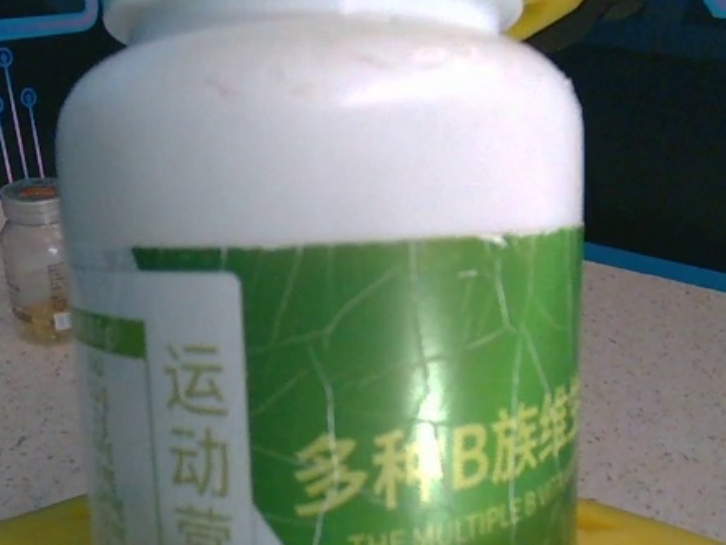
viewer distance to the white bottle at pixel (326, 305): 46 mm.
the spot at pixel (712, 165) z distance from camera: 554 mm.
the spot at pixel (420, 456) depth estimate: 49 mm.
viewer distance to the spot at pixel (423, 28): 50 mm.
